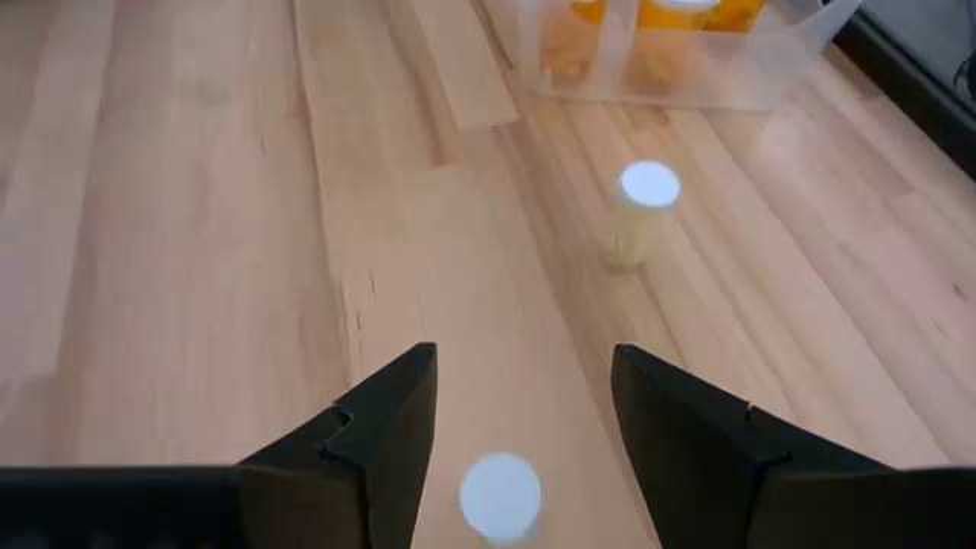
forward distance from the gripper tips along the approach axis to the round white cap seen at (648, 180)	13 cm.
Tool tip up/down in camera frame to the round white cap seen at (648, 180)	Up.
the round white cap seen at (648, 180) L-R distance from jaws	6 cm to the right.
